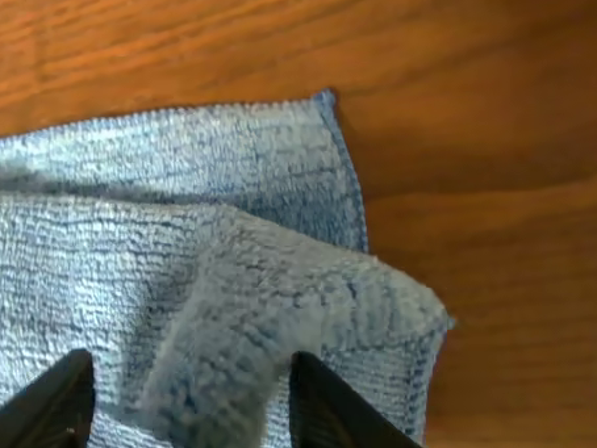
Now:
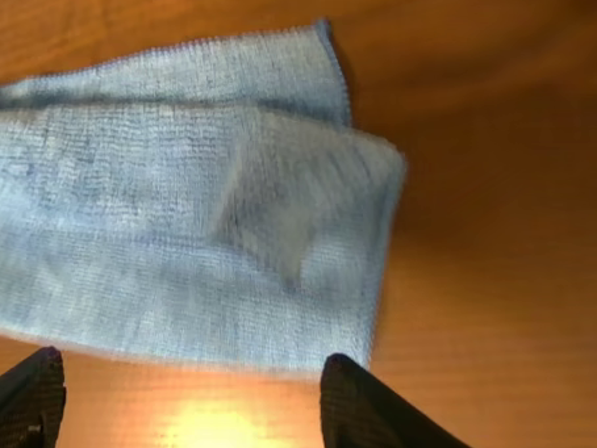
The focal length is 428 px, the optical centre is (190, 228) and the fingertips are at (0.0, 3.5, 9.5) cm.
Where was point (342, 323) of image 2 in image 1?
out of view
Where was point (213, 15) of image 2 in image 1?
[179, 71]
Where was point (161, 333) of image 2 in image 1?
out of view
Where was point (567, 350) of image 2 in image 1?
out of view
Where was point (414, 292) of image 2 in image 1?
out of view
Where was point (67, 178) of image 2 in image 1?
out of view
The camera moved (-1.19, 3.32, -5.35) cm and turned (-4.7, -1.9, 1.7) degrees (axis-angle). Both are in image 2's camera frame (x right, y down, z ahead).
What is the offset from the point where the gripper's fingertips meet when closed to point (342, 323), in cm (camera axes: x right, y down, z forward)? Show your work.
Match in image 1: out of view, so can't triangulate
Depth ≈ 16.3 cm
Right of the camera = (x − centre x) × depth / focal length = (342 − 190) × 16.3 / 428 = 5.8 cm
Down from the camera = (y − centre y) × depth / focal length = (323 − 228) × 16.3 / 428 = 3.6 cm
From the fingertips = (right, down, depth) − fingertips = (5.8, 3.6, 16.3) − (0.0, 3.5, 9.5) = (5.8, 0.1, 6.8) cm
Would the fingertips close on that exact spot? no
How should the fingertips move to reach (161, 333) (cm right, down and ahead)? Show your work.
Match in image 1: out of view, so can't triangulate
Depth ≈ 19.0 cm
Right of the camera = (x − centre x) × depth / focal length = (161 − 190) × 19.0 / 428 = -1.3 cm
Down from the camera = (y − centre y) × depth / focal length = (333 − 228) × 19.0 / 428 = 4.7 cm
From the fingertips = (right, down, depth) − fingertips = (-1.3, 4.7, 19.0) − (0.0, 3.5, 9.5) = (-1.3, 1.2, 9.5) cm
Would the fingertips close on that exact spot? no
